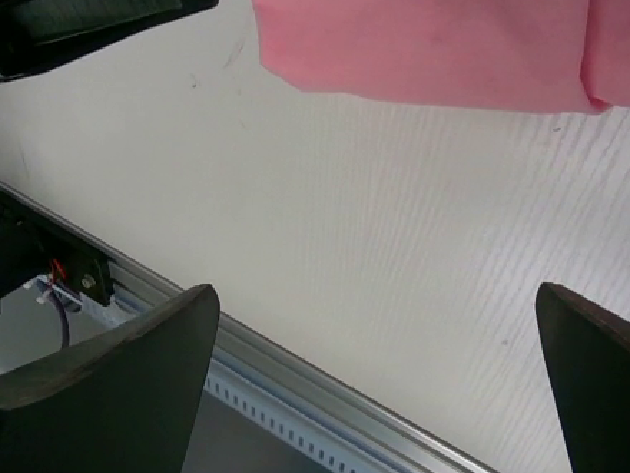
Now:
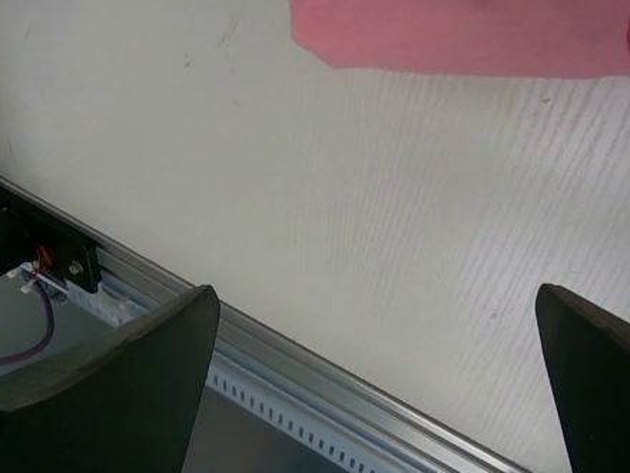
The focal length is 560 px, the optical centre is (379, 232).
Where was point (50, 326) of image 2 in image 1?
[66, 335]
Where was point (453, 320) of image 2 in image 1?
[462, 343]
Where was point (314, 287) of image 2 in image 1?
[322, 305]
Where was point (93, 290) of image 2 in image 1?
[106, 303]
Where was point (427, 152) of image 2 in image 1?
[435, 174]
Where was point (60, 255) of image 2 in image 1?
[74, 268]
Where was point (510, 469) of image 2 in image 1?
out of view
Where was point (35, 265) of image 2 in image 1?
[49, 277]
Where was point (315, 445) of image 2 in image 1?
[325, 461]
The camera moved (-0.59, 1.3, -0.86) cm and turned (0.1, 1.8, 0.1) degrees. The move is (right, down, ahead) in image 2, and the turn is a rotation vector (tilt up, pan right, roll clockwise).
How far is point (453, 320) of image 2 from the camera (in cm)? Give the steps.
Same point in image 1: (462, 343)
Lens distortion: small
Without the rotation = (462, 343) rotated by (-0.1, -1.8, -0.1) degrees = (444, 343)
Shift in y = 343 - 320 = 23 px
Pixels from centre = 343 - 232 = 111 px
Depth = (focal length * move down - pixels from centre * move ahead) / shift = (560 * 1.3 - 111 * (-0.86)) / 23 = (728 - (-95.46)) / 23 = 823.46 / 23 = 35.8 cm
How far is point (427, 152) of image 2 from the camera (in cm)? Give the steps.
Same point in image 1: (435, 174)
Lens distortion: small
Without the rotation = (435, 174) rotated by (-0.1, -1.8, -0.1) degrees = (417, 175)
Shift in y = 175 - 152 = 23 px
Pixels from centre = 175 - 232 = -57 px
Depth = (focal length * move down - pixels from centre * move ahead) / shift = (560 * 1.3 - (-57) * (-0.86)) / 23 = (728 - 49.02) / 23 = 678.98 / 23 = 29.5 cm
